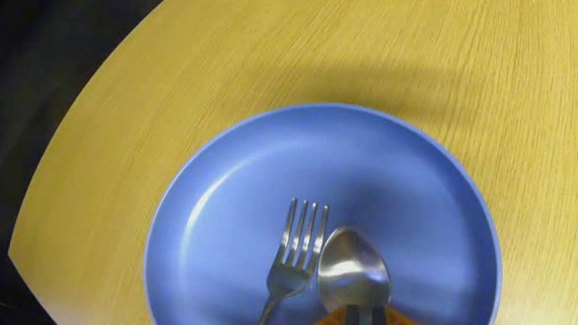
The depth of the point at (145, 39) exceeds that of the point at (552, 151) by twenty-four centimetres.
The plate seen at (220, 213) lies at roughly twenty-one centimetres from the camera.
The point at (472, 108) appears at a camera distance of twenty centimetres.
Out of the point at (222, 310) and the point at (406, 23), closest to the camera is the point at (222, 310).
The point at (240, 267) has a depth from the camera of nineteen centimetres.
The estimated depth of the point at (229, 217) from the camera is twenty-one centimetres.
The real-world distance between the point at (240, 267) and the plate seen at (220, 213) is approximately four centimetres.
